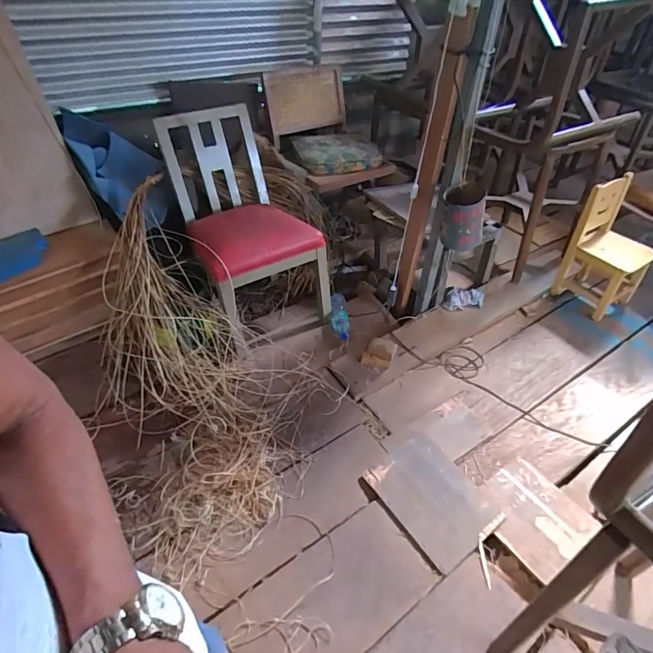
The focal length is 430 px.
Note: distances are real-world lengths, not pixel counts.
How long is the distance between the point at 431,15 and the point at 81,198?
6.197 feet

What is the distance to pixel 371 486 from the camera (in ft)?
4.680

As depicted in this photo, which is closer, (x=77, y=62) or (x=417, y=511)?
(x=417, y=511)

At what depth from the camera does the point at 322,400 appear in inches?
66.07

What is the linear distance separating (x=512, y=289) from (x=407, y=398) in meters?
0.918

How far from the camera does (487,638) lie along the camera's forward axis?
1.090m

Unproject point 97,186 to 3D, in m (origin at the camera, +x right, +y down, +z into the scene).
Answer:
(-1.044, -0.642, 1.987)

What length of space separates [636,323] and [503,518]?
1.309 m

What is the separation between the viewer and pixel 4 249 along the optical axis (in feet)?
6.014

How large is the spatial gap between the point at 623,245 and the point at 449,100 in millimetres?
1167

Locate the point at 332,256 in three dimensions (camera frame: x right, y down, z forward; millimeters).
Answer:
(34, -388, 2376)

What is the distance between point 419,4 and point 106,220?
1.926m

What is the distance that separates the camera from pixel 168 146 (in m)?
1.972

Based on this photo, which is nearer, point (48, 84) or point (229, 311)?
point (229, 311)

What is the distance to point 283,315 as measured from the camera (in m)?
2.040

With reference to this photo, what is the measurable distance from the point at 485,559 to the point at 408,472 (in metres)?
0.325

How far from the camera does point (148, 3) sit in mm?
1850

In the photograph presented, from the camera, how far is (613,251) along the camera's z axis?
6.305ft

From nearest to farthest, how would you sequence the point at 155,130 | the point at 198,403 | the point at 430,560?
1. the point at 430,560
2. the point at 198,403
3. the point at 155,130

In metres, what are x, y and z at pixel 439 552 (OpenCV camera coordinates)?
(0.332, 0.662, 1.272)

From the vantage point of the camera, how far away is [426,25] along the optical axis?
2163 millimetres

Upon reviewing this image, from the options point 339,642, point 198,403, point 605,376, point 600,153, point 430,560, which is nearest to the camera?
point 339,642

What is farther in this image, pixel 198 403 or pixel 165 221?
pixel 165 221
